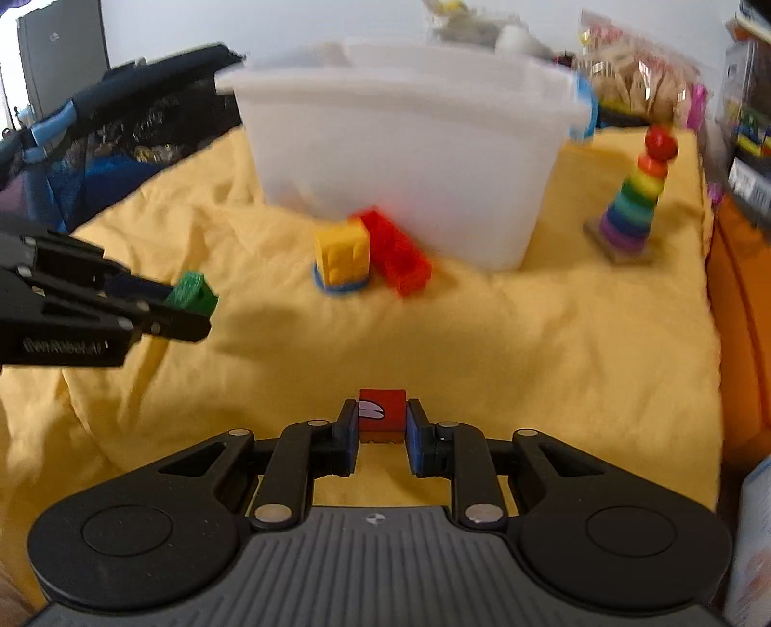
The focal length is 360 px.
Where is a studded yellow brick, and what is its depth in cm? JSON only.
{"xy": [341, 244], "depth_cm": 19.9}
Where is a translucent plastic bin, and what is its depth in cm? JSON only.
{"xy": [456, 157], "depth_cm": 18.6}
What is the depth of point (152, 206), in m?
0.31
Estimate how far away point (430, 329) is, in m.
0.21
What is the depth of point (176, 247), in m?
0.26
